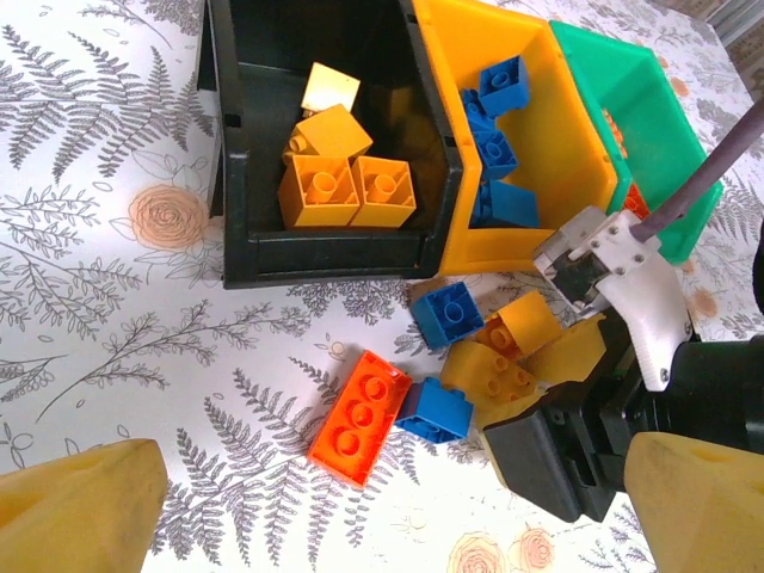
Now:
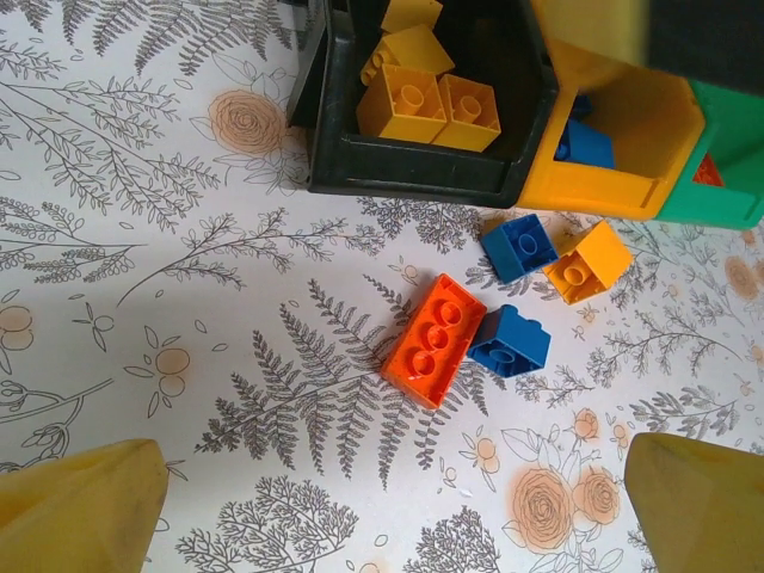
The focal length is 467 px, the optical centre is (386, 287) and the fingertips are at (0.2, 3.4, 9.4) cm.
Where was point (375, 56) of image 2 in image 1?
[291, 141]
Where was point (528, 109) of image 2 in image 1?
[439, 185]
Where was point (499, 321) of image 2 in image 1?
[420, 397]
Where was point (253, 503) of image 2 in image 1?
out of view
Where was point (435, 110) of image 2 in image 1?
[347, 194]
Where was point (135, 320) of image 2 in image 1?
[55, 434]
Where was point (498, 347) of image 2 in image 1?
[422, 421]
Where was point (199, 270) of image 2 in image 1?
[121, 374]
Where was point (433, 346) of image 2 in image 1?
[358, 424]
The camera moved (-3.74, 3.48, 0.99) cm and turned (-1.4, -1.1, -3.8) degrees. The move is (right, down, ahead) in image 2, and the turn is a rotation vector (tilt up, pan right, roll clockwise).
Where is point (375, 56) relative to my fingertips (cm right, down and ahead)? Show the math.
Same point in image 1: (291, 141)
Lens distortion: small
Without the rotation = (291, 141) rotated by (1.4, 1.1, 3.8) degrees = (310, 123)
Shift in y = 123 − 56 = 67 px
Pixels from centre = 123 − 287 = -164 px
Depth = (focal length × move down − pixels from centre × move ahead) ÷ shift = (467 × 3.48 − (-164) × 0.99) ÷ 67 = (1625.16 − (-162.36)) ÷ 67 = 1787.52 ÷ 67 = 26.7 cm
Right of the camera = (x − centre x) × depth ÷ focal length = (375 − 386) × 26.7 ÷ 467 = -0.6 cm
Down from the camera = (y − centre y) × depth ÷ focal length = (56 − 287) × 26.7 ÷ 467 = -13.2 cm
Offset = (right, down, depth) − fingertips = (-0.6, -13.2, 26.7) − (0.2, 3.4, 9.4) = (-0.8, -16.6, 17.3) cm
Between the fingers? no
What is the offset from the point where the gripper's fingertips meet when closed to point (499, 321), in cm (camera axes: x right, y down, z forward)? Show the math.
Same point in image 1: (420, 397)
Lens distortion: small
Without the rotation = (420, 397) rotated by (1.4, 1.1, 3.8) degrees = (422, 387)
Shift in x = 422 − 499 = -77 px
Pixels from centre = 422 − 386 = 36 px
Depth = (focal length × move right − pixels from centre × move ahead) ÷ shift = (467 × (-3.74) − 36 × 0.99) ÷ (-77) = (-1746.58 − 35.64) ÷ (-77) = -1782.22 ÷ (-77) = 23.1 cm
Right of the camera = (x − centre x) × depth ÷ focal length = (499 − 386) × 23.1 ÷ 467 = 5.6 cm
Down from the camera = (y − centre y) × depth ÷ focal length = (321 − 287) × 23.1 ÷ 467 = 1.7 cm
Offset = (right, down, depth) − fingertips = (5.6, 1.7, 23.1) − (0.2, 3.4, 9.4) = (5.4, -1.7, 13.7) cm
Between the fingers? no
